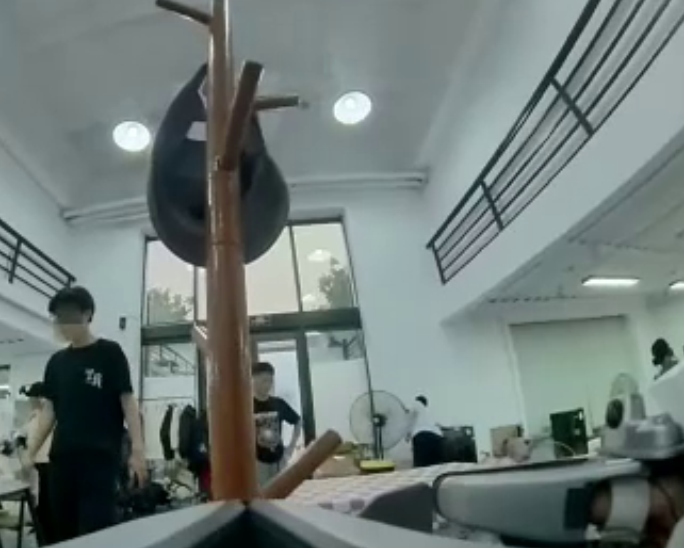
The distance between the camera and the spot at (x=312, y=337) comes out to 4.7 m.
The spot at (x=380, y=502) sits 1.0 m from the camera.
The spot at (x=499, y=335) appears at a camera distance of 5.3 m.
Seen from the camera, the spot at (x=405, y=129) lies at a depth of 5.2 m.
